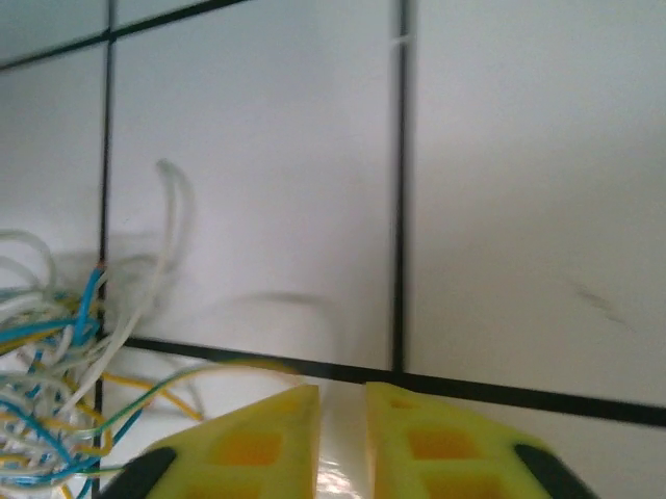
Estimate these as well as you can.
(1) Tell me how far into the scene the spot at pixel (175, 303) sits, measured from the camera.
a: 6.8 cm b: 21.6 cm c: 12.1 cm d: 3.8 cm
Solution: c: 12.1 cm
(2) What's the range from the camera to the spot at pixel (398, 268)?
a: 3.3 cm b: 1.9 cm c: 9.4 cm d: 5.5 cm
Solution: c: 9.4 cm
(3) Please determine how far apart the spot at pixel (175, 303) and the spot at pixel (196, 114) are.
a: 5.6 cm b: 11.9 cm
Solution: a: 5.6 cm
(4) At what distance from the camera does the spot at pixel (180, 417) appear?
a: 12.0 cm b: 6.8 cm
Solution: a: 12.0 cm
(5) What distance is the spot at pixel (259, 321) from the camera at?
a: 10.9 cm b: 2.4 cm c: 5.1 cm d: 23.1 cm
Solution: a: 10.9 cm
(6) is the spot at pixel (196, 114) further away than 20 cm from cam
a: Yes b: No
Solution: b: No
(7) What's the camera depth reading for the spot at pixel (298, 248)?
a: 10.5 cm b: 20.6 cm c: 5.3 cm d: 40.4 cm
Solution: a: 10.5 cm
